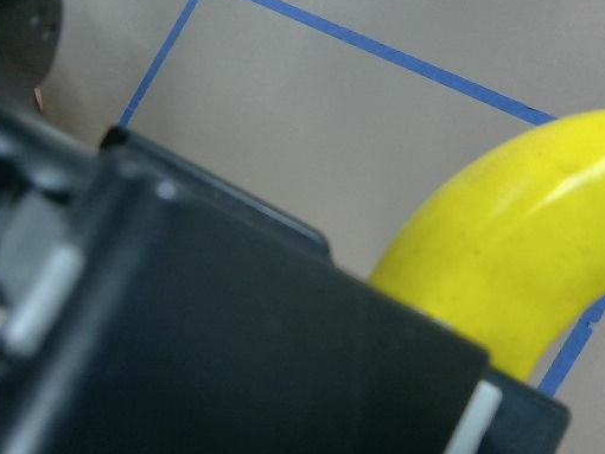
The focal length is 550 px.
- At what distance from the camera does the spot at x=292, y=282 appear?
- The depth is 2.5 inches.
- Give me the depth of the spot at x=161, y=158.
- Roughly 3.9 inches from the viewpoint.
- How much more remote from the camera is the spot at x=116, y=96 than the spot at x=510, y=230?
- About 15.7 inches.
- How far does the camera sit from the spot at x=407, y=333?
- Its depth is about 2.8 inches.
- Distance of the spot at x=265, y=112 from the lens?
- About 17.4 inches from the camera.
